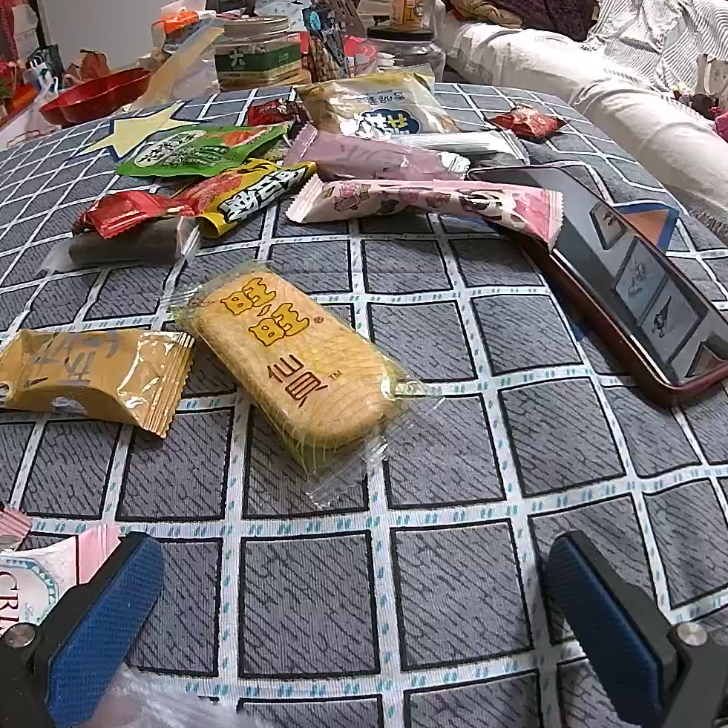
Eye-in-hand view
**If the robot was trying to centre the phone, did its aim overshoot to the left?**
yes

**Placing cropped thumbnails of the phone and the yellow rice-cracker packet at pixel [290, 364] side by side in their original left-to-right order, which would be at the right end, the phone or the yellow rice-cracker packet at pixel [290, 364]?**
the phone

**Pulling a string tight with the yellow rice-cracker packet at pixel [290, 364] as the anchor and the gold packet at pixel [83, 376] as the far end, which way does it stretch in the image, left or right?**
left

